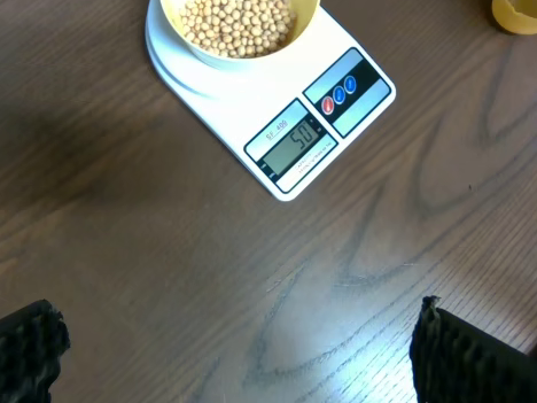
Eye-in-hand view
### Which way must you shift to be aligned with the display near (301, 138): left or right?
right

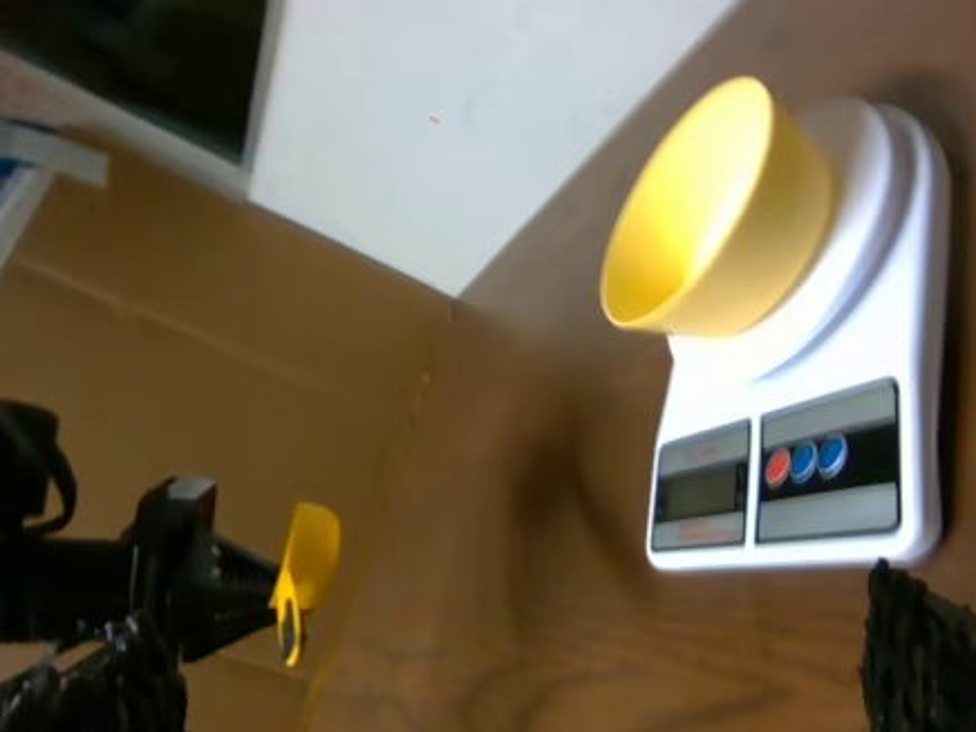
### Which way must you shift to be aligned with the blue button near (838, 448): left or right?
right

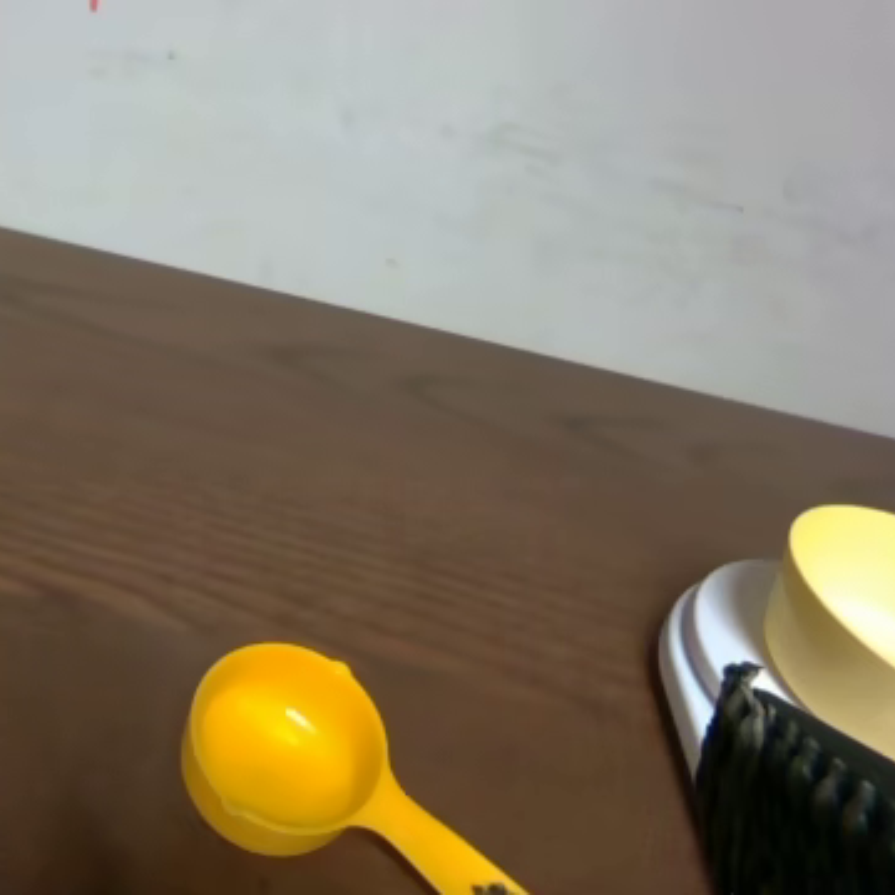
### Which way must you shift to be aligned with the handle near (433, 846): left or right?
right

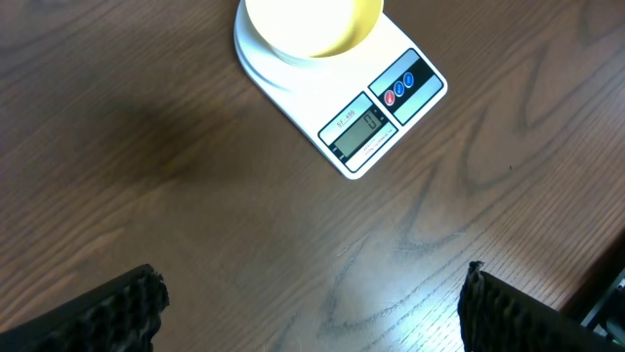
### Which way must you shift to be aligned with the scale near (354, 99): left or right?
right

